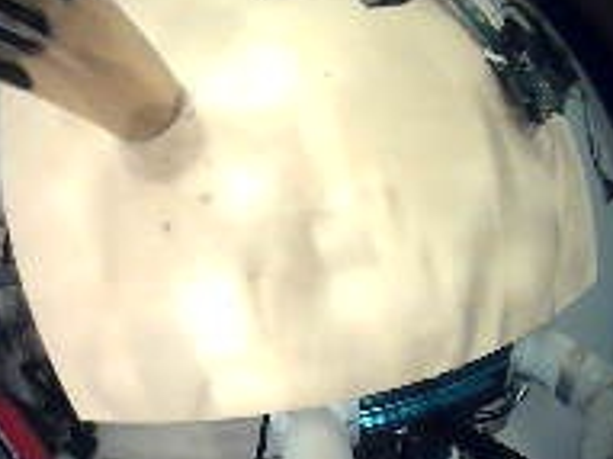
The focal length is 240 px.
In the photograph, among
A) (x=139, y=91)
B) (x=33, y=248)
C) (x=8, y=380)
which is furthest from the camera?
(x=8, y=380)

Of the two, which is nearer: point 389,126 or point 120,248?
point 120,248

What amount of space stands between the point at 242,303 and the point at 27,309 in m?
1.635

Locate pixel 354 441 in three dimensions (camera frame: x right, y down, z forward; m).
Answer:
(0.113, 0.329, 0.313)

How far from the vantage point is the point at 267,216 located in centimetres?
27.0

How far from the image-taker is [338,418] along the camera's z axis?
0.952 ft

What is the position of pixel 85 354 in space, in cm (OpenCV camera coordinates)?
(-32.2, 17.7, 21.8)

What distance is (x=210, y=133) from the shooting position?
0.267 metres

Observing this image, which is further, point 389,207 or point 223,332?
point 389,207

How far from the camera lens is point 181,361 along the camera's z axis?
24.4 cm

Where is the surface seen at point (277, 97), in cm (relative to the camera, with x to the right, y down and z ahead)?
(-2.3, -15.6, 28.1)

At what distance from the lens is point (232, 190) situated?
0.875 ft

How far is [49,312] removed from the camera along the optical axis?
0.694 feet

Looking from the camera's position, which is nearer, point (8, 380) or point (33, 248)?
point (33, 248)

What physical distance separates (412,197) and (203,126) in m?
0.251

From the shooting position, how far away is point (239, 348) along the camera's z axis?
0.257 m

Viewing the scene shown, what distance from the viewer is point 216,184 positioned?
0.264m

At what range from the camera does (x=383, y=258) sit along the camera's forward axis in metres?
0.286

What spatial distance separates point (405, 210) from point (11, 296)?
6.476 ft

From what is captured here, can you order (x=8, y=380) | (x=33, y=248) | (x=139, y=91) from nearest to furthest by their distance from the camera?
(x=139, y=91) → (x=33, y=248) → (x=8, y=380)

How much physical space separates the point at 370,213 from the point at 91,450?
77.52 inches

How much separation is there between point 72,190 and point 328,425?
19.22 inches

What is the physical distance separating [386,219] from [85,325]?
0.430 m
